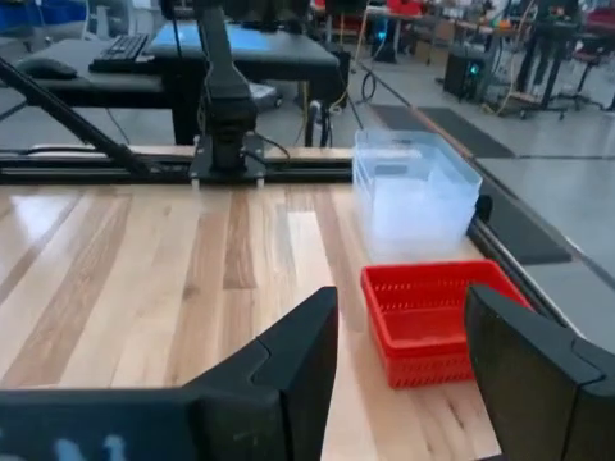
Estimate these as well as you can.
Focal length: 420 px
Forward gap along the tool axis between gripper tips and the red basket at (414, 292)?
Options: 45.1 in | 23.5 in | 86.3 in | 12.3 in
12.3 in
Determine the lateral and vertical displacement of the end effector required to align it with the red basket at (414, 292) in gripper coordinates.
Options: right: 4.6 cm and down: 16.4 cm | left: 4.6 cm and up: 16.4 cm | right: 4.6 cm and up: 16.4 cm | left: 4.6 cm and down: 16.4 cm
right: 4.6 cm and down: 16.4 cm
